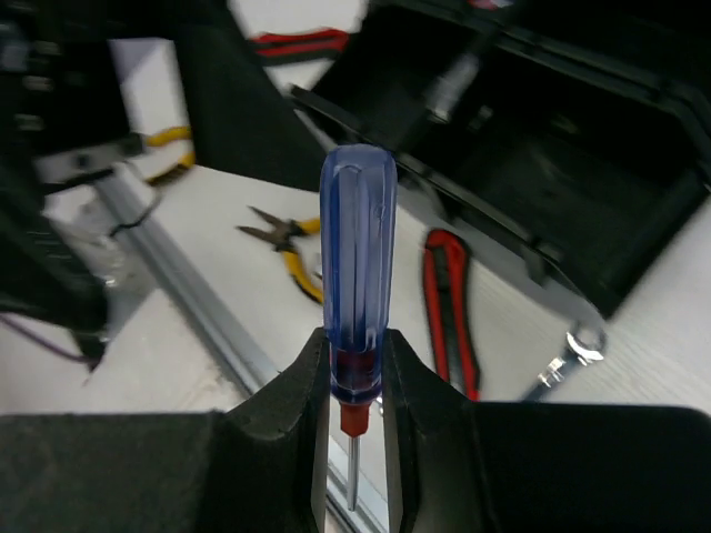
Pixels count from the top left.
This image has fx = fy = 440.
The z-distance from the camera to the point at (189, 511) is 3.0 centimeters.
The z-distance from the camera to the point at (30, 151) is 13.9 centimeters.
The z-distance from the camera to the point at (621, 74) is 26.5 centimeters.
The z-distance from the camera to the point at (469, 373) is 30.6 centimeters.
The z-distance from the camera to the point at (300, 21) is 52.1 centimeters.
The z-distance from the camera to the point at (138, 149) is 18.2 centimeters.
